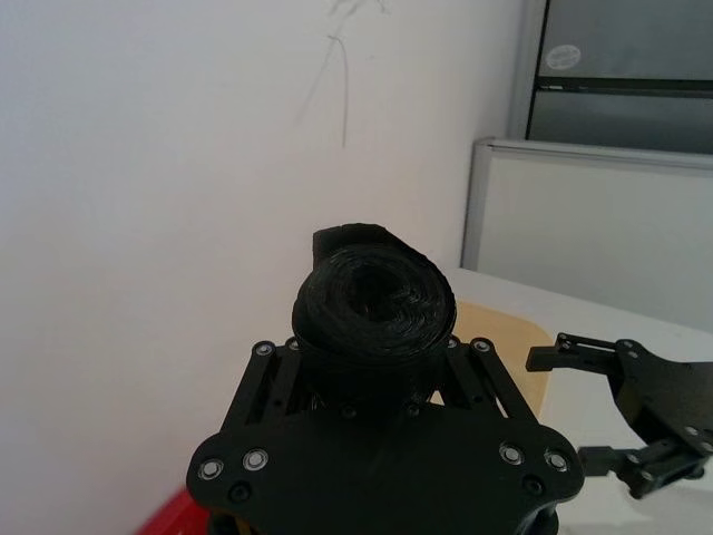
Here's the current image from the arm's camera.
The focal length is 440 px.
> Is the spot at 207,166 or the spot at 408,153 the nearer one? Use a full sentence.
Comparing how far the spot at 207,166 and the spot at 408,153 are from the camera, the nearer is the spot at 207,166.
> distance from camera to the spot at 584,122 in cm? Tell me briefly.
The spot at 584,122 sits 99 centimeters from the camera.
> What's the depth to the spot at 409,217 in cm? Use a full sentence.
The spot at 409,217 appears at a camera distance of 70 centimeters.
